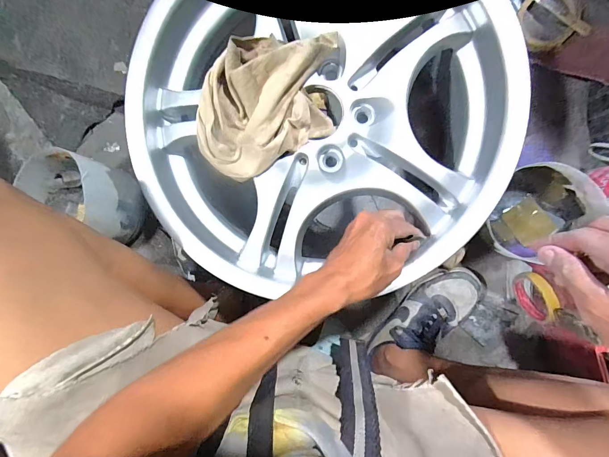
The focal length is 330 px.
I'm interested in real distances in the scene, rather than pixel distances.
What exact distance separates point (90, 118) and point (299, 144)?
536 millimetres

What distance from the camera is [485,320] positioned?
1.984 ft

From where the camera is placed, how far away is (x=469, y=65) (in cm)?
40.3

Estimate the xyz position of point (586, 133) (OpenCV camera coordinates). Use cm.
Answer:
(46.8, -15.8, 54.1)

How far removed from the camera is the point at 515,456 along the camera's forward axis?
0.29 metres

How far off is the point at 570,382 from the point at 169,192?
1.656 ft

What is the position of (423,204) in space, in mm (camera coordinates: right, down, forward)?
(145, -29, 397)

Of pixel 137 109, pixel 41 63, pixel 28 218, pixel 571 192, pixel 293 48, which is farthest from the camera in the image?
pixel 41 63

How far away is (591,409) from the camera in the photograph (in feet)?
0.98

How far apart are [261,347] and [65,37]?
79.5 cm

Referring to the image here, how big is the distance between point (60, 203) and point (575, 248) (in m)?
0.72

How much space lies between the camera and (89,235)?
32.9 cm

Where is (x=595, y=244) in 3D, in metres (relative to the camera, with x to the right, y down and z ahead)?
(0.219, 0.012, 0.246)

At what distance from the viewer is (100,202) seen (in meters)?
0.54

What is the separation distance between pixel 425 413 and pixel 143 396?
0.921 feet

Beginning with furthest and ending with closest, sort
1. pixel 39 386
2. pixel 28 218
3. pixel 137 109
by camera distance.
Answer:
pixel 137 109 → pixel 28 218 → pixel 39 386

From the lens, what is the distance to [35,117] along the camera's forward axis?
715mm

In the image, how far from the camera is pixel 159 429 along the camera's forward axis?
230 millimetres

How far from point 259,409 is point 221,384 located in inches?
2.65

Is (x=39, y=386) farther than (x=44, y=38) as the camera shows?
No

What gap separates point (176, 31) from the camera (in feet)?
1.41

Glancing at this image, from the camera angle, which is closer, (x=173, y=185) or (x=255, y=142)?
(x=255, y=142)

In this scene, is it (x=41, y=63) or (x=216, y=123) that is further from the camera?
(x=41, y=63)
